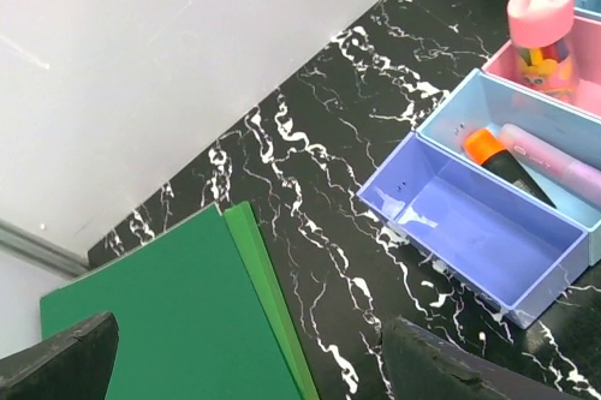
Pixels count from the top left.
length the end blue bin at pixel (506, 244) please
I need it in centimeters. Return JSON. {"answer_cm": 17.8}
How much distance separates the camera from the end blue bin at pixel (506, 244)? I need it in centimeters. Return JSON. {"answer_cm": 40.8}
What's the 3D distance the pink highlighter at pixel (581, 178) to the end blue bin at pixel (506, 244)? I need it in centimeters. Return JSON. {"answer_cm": 7.6}
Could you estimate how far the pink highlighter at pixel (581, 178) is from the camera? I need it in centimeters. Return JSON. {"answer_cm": 37.7}
